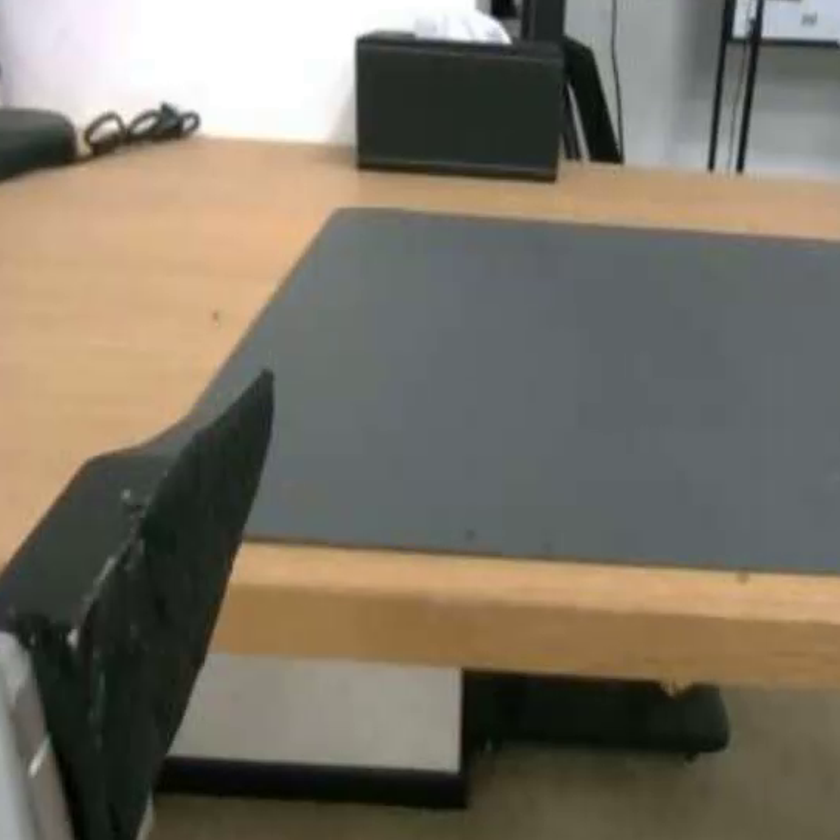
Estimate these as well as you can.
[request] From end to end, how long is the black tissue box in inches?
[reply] 7.8 in.
